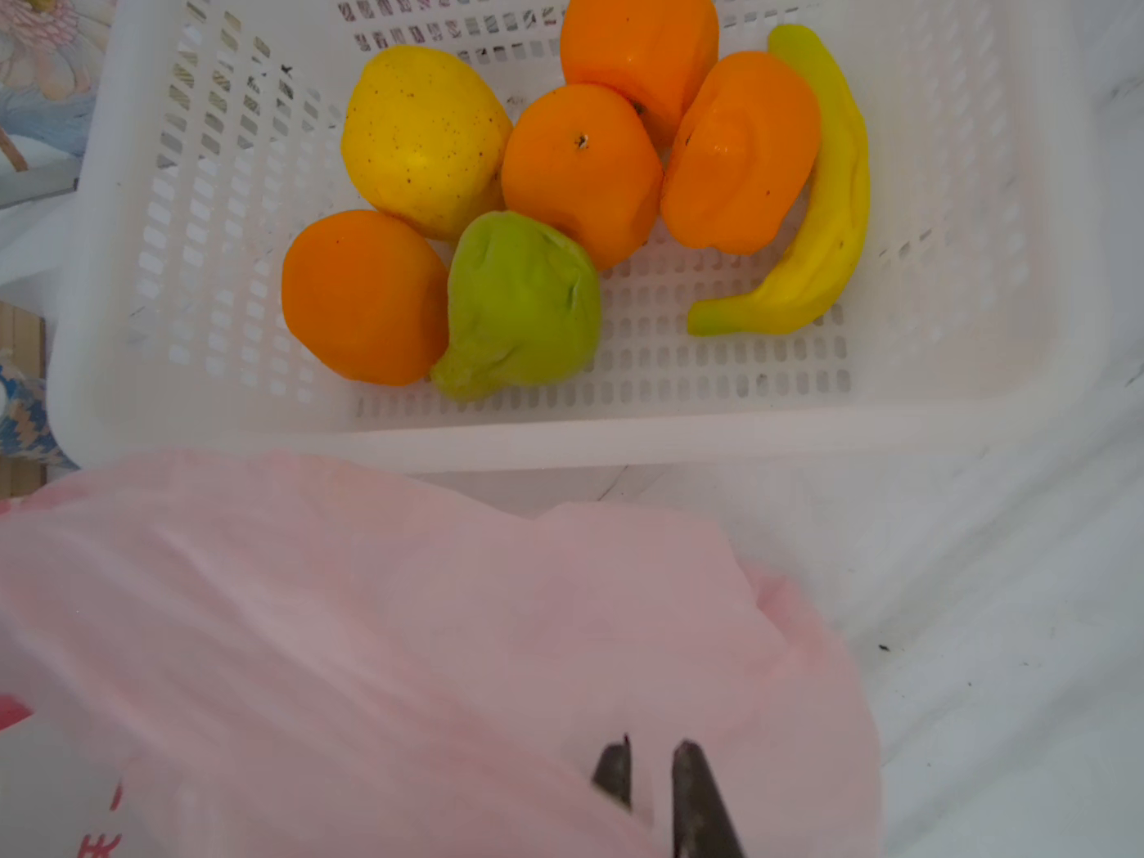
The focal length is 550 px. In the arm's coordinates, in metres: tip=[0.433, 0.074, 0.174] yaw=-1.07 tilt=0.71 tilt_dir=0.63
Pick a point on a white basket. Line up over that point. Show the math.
White basket: at (646, 440)
Going straight down, the gripper lands at: (651, 782)
Offset right in the image: about -0.008 m
Offset up in the image: about 0.075 m
Image right, in the arm's axes = (cos(yaw), sin(yaw)) = (cos(-1.07), sin(-1.07)) = (0.480, -0.877)
Image up, in the arm's axes = (-sin(yaw), cos(yaw)) = (0.877, 0.480)
Move = offset right * image right + offset up * image up = -0.008 * (0.480, -0.877) + 0.075 * (0.877, 0.480) = (0.062, 0.043) m
Goal = tip + move = (0.433, 0.074) + (0.062, 0.043) = (0.495, 0.117) m
Length of the move = sqrt(0.062^2 + 0.043^2) = 0.075 m
Lined up before the move (within 0.02 m)? 0.075 >= 0.02, so no
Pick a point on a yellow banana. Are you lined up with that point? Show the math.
Yellow banana: at (825, 209)
Going straight down, the gripper lands at: (651, 782)
Offset right in the image: about 0.062 m
Offset up in the image: about 0.186 m
Image right, in the arm's axes = (cos(yaw), sin(yaw)) = (cos(-1.07), sin(-1.07)) = (0.480, -0.877)
Image up, in the arm's axes = (-sin(yaw), cos(yaw)) = (0.877, 0.480)
Move = offset right * image right + offset up * image up = 0.062 * (0.480, -0.877) + 0.186 * (0.877, 0.480) = (0.193, 0.035) m
Goal = tip + move = (0.433, 0.074) + (0.193, 0.035) = (0.626, 0.109) m
Length of the move = sqrt(0.193^2 + 0.035^2) = 0.196 m
Lined up (within 0.02 m)? 0.196 >= 0.02, so no
